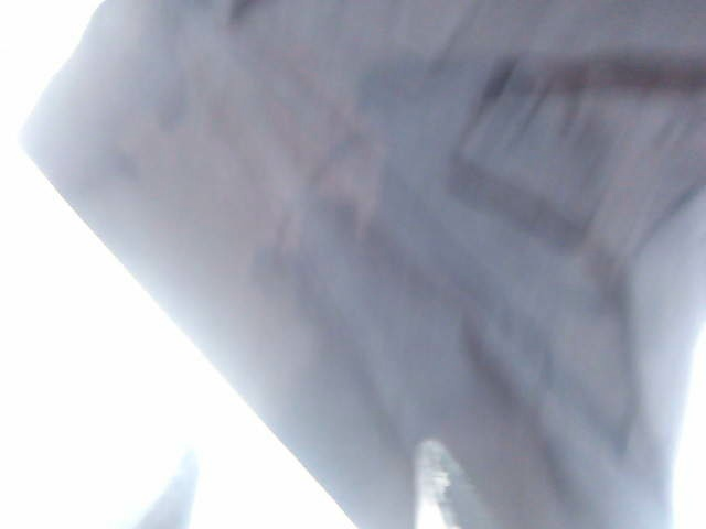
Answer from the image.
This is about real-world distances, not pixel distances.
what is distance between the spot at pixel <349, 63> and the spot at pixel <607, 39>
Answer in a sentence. Between the spot at pixel <349, 63> and the spot at pixel <607, 39>, the distance is 135 mm.
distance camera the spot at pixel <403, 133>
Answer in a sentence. The z-distance from the camera to the spot at pixel <403, 133> is 274 mm.
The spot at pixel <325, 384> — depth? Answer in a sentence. The camera sees the spot at pixel <325, 384> at a depth of 269 mm.
